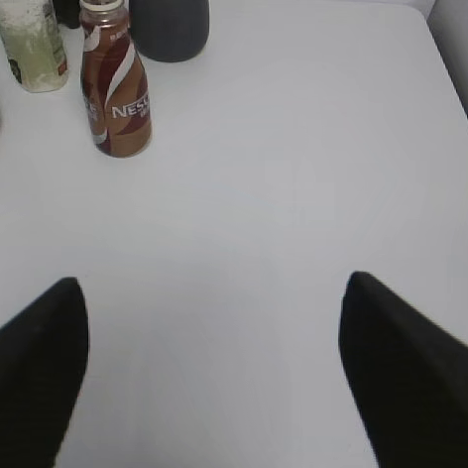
Q: Tell the distance of the fingers tips to the bottle at column 113, row 71. (Unit: mm)
A: 310
